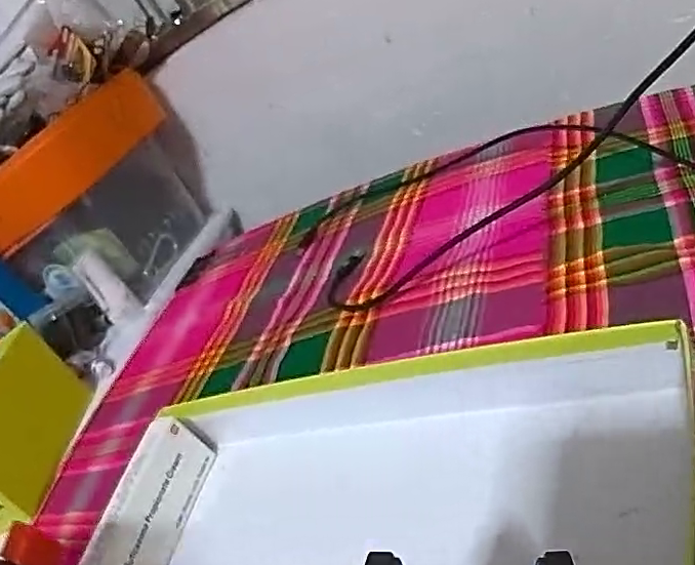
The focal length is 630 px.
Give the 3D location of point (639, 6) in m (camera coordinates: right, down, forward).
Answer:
(0.261, -0.281, 0.526)

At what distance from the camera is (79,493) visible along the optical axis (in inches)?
16.25

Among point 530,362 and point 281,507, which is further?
point 281,507

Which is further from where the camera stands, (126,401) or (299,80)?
(299,80)

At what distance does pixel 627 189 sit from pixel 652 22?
1.009 feet

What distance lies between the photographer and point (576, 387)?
226 millimetres

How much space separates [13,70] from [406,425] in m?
0.571

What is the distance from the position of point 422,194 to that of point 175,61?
40.5 centimetres

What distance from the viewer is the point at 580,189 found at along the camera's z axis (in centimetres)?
36.2

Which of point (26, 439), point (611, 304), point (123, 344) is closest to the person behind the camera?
point (611, 304)

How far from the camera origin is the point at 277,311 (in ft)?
1.486

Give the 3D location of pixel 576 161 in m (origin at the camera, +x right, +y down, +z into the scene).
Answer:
(0.142, -0.082, 0.383)

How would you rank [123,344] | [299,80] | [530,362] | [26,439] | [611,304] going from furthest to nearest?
[299,80] → [123,344] → [26,439] → [611,304] → [530,362]

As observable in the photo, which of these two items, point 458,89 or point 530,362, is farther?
point 458,89

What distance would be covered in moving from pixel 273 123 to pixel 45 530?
1.617 ft

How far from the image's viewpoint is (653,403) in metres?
0.206

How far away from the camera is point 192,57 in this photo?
0.698 m

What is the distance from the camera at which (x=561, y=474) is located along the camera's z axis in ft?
0.677

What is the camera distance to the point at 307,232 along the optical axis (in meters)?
0.523

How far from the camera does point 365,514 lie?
24.4 cm

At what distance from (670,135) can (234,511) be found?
1.116ft

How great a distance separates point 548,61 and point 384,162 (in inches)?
8.45

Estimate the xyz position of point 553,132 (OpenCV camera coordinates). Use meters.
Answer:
(0.146, -0.115, 0.443)
